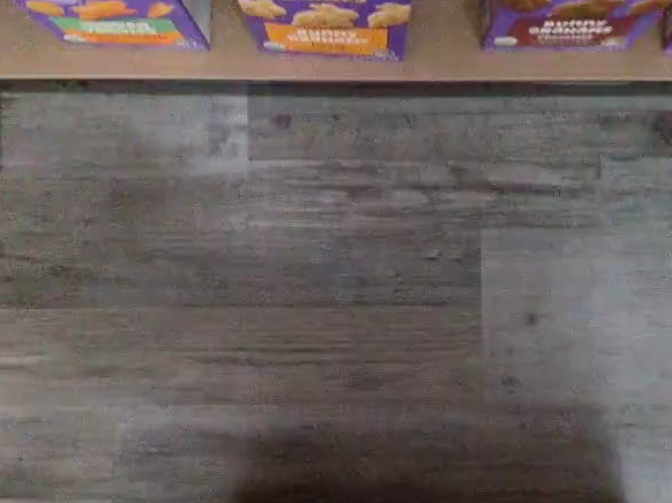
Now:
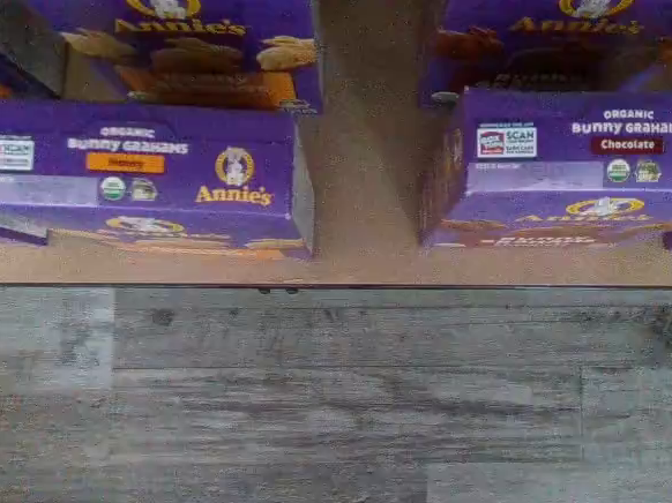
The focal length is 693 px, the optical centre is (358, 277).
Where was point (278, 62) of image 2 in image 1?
out of view
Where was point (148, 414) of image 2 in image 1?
[275, 192]
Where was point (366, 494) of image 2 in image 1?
[437, 251]
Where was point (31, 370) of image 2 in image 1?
[189, 159]
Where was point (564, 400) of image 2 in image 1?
[585, 183]
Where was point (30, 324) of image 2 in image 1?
[187, 126]
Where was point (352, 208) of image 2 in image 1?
[431, 23]
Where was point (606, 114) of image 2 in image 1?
out of view
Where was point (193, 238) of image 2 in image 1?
[339, 3]
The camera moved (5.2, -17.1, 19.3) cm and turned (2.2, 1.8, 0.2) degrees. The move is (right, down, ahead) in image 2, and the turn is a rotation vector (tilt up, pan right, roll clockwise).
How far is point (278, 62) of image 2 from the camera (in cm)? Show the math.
Match in image 1: out of view, so can't triangulate
Depth by eye ≈ 40.4 cm
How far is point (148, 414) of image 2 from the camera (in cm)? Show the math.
Match in image 1: (275, 192)
Lens distortion: small
With the camera's turn undone = (275, 192) rotated by (-2.2, -1.8, -0.2) degrees = (253, 219)
Shift in y = 219 - 414 = -195 px
Pixels from centre = 219 - 277 = -58 px
Depth = (focal length · move down - pixels from centre · move ahead) / shift = (693 · (-17.1) - (-58) · 19.3) / (-195) = (-11850.3 - (-1119.4)) / (-195) = -10730.9 / (-195) = 55.0 cm
